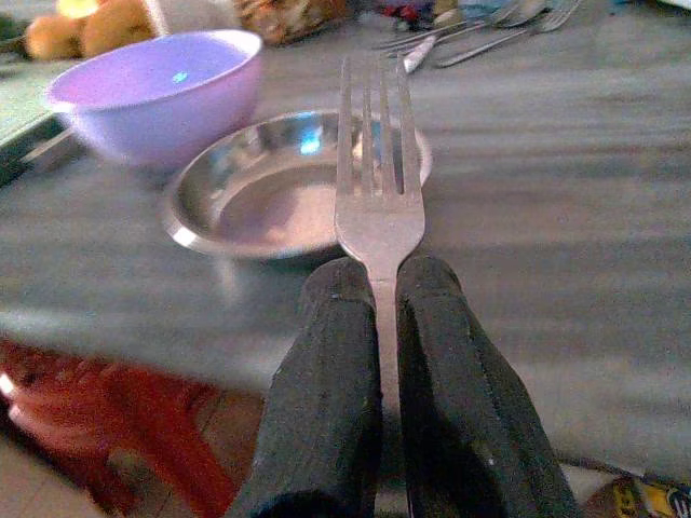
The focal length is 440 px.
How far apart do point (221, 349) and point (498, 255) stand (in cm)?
13.1

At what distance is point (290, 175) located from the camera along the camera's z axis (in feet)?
0.86

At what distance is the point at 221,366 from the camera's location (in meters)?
0.18

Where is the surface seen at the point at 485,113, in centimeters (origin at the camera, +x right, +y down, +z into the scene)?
(10.2, -9.9, 30.7)

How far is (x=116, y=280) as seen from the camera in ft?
0.72

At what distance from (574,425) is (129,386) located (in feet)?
1.49

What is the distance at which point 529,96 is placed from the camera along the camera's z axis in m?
0.32

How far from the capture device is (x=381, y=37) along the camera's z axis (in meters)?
0.47

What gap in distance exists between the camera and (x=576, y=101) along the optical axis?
305 mm

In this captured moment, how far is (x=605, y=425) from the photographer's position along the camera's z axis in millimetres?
139

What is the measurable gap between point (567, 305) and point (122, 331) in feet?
0.64

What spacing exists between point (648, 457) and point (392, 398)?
0.11 metres

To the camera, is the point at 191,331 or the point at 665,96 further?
the point at 665,96

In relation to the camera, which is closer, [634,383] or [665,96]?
[634,383]

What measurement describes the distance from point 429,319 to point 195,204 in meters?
0.19

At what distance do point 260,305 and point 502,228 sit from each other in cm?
12.3

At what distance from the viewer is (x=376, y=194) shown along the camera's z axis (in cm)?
12.3

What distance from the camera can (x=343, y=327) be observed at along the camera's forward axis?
68 millimetres

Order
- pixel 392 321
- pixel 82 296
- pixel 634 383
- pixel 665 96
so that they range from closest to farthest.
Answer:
pixel 392 321
pixel 634 383
pixel 82 296
pixel 665 96

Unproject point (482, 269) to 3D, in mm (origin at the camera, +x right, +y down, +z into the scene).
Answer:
(63, 8, 195)

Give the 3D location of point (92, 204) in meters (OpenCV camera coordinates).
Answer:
(-0.163, -0.031, 0.280)

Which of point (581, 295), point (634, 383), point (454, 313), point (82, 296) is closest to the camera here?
point (454, 313)

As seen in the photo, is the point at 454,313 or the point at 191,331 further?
the point at 191,331
